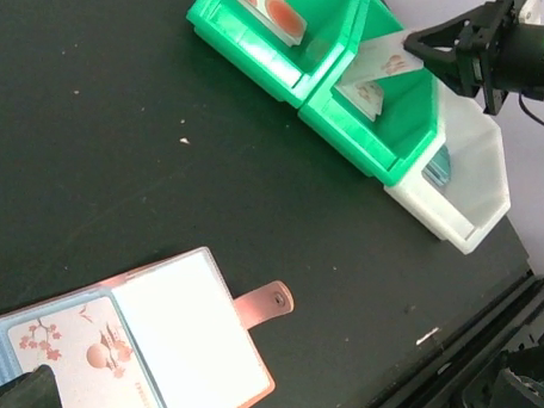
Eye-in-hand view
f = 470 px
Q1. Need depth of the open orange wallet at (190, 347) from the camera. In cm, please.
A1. 25.9 cm.

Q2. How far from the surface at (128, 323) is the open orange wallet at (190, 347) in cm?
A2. 3.7 cm.

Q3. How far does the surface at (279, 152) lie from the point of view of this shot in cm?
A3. 41.5 cm.

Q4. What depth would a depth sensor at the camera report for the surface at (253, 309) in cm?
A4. 30.8 cm.

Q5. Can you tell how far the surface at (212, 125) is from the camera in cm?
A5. 37.9 cm.

